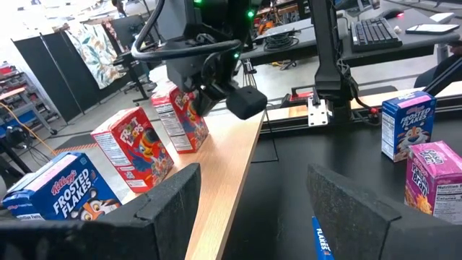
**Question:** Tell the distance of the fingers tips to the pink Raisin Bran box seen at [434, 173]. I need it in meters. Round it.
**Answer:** 0.29 meters

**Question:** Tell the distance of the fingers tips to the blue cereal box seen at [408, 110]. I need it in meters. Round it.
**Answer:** 0.43 meters

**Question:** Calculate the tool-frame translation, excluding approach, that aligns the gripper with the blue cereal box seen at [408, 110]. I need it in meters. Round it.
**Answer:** right by 0.30 meters, down by 0.05 meters

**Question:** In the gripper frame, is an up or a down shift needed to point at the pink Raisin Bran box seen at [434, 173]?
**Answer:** down

